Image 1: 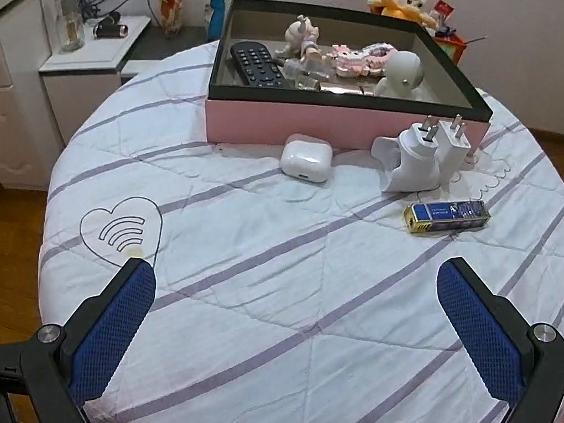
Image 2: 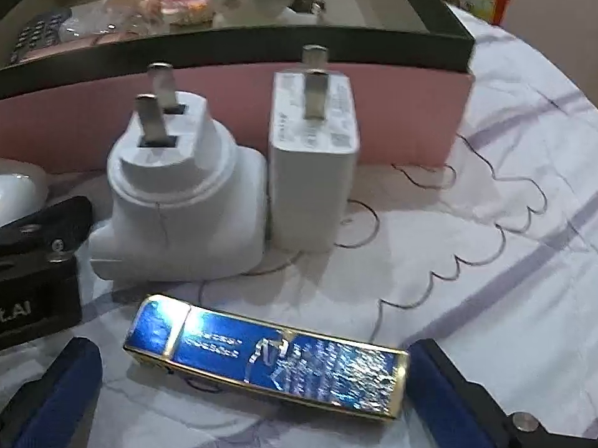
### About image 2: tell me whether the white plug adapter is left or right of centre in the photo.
left

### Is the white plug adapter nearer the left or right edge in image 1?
right

